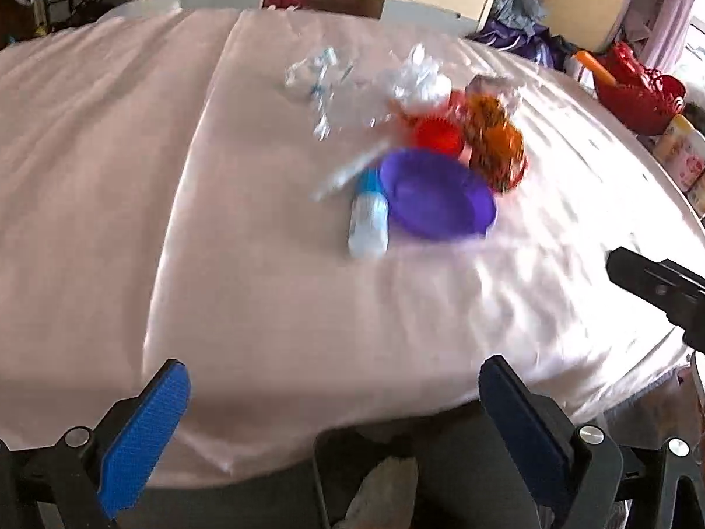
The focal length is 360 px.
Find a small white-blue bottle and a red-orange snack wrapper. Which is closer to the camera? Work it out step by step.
Small white-blue bottle: pixel (368, 220), depth: about 17.6 cm
Red-orange snack wrapper: pixel (497, 144), depth: about 21.6 cm
Depths: 17.6 < 21.6
Closer to the camera: small white-blue bottle
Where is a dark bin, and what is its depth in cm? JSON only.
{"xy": [395, 520], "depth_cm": 37.9}
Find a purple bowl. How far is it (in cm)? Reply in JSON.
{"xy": [435, 193], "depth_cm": 22.2}
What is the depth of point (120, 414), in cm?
7.3
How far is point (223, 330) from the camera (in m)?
0.14
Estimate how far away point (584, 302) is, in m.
0.19
